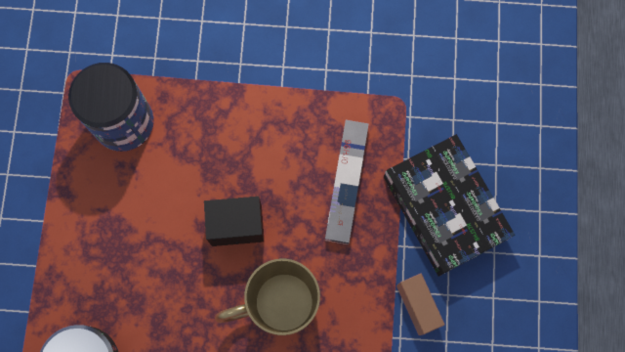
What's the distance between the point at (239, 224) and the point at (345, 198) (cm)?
13.2 cm.
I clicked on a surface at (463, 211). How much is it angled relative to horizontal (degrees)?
0 degrees.
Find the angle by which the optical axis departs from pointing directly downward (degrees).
13 degrees.
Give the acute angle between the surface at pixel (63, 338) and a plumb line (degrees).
90 degrees.
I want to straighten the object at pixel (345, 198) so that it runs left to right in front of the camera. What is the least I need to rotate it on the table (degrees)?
80 degrees.
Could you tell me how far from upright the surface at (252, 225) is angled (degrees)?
90 degrees.
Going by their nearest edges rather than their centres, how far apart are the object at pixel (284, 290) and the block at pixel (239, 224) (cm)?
3.6 cm.
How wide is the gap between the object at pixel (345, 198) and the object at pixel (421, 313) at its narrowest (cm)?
7.3 cm.
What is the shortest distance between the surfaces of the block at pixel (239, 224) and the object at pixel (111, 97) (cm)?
11.4 cm.
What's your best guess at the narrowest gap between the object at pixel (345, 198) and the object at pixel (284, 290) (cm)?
5.0 cm.
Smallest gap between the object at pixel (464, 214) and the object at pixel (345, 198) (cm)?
2.8 cm.
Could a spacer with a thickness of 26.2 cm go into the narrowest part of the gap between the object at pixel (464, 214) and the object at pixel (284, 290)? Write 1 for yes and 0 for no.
0
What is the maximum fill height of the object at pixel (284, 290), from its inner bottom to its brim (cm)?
8.7 cm.
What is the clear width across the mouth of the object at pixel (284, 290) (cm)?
7.4 cm.
